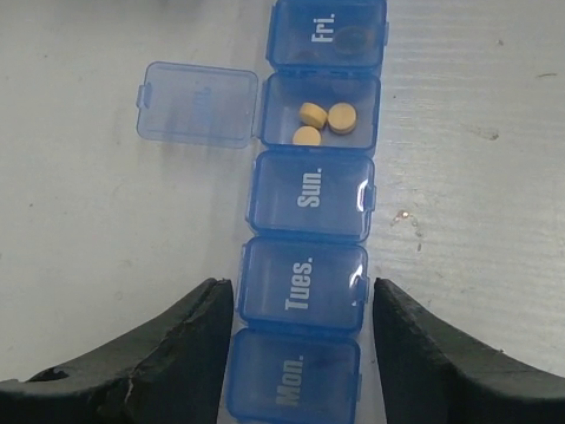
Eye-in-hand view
Estimate the camera's range to the point at (146,243). Answer in millimetres. Tell me briefly.
Answer: Looks like 176 millimeters.
How far does the camera sit from the point at (385,86)? Answer in millimetres. Tell me briefly.
Answer: 174 millimeters from the camera.
Along the viewing direction, how far away is the point at (71,41)? Answer in millimetres. Tell me briefly.
Answer: I'd say 202 millimeters.
Along the viewing direction, how far away is the point at (30,193)? Answer in millimetres. Tell me briefly.
Answer: Depth: 190 millimeters.
Given 300 millimeters, is the point at (431,157) nearer the camera than that?
Answer: yes
the depth at the point at (254,86)? Answer in millimetres. Tell me briefly.
Answer: It's roughly 160 millimeters from the lens.
Tell me the distance between the point at (146,243) and the point at (30,193). Answer in millimetres. Tell me briefly.
Answer: It's about 56 millimeters.
Camera distance of the point at (324,8)? Answer in millimetres. Tell me briefly.
Answer: Around 160 millimeters.
